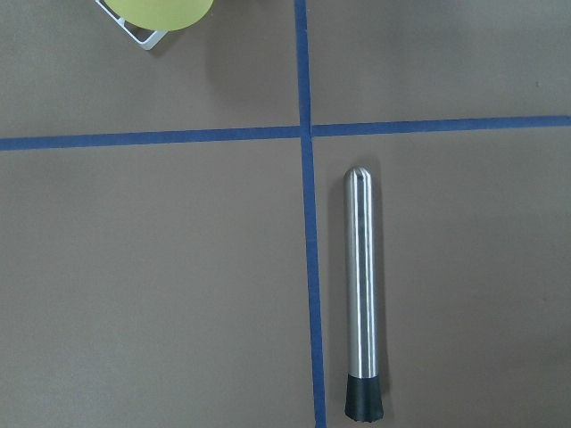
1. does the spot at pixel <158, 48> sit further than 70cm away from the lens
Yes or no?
no
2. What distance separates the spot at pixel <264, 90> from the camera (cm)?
35.1cm
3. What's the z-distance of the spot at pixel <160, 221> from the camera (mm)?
351mm
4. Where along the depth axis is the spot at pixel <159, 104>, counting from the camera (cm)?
34.7cm
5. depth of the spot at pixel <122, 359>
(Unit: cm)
35.4cm
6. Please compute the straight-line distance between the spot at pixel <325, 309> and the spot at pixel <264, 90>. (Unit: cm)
19.6cm
